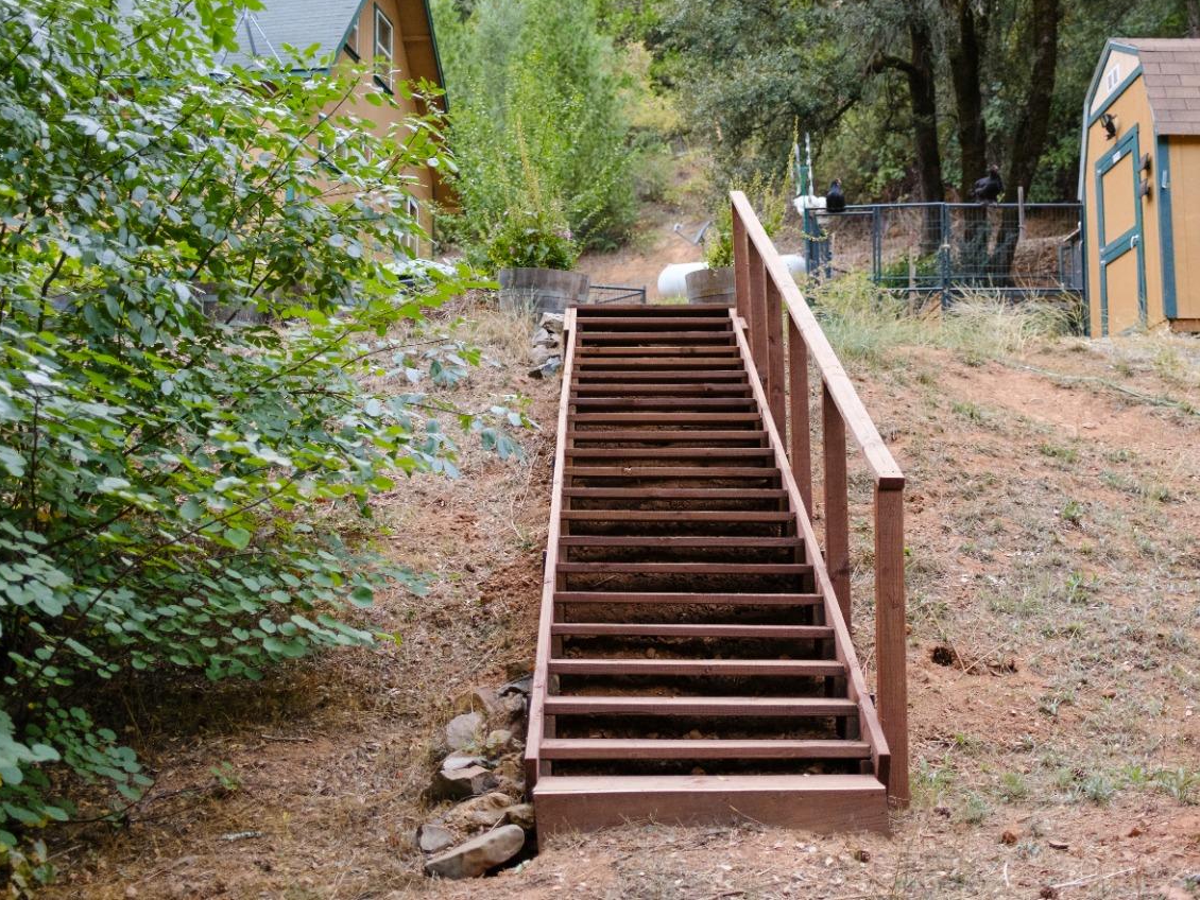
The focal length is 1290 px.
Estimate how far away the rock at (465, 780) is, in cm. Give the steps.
Endpoints: (433, 780), (499, 780)
True size ≈ 21.6 cm
Size in pixels = 499 - 433 = 66 px
Depth = focal length · true size / size in pixels = 1290 · 21.6 / 66 = 422.2 cm
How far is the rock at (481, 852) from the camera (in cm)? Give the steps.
Endpoints: (429, 873), (525, 830)
True size ≈ 30.5 cm
Size in pixels = √((525 - 429)² + (873 - 830)²) = 105 px
Depth = focal length · true size / size in pixels = 1290 · 30.5 / 105 = 374.7 cm
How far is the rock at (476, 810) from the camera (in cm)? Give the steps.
Endpoints: (448, 825), (516, 801)
True size ≈ 22.4 cm
Size in pixels = √((516 - 448)² + (825 - 801)²) = 72 px
Depth = focal length · true size / size in pixels = 1290 · 22.4 / 72 = 401.3 cm
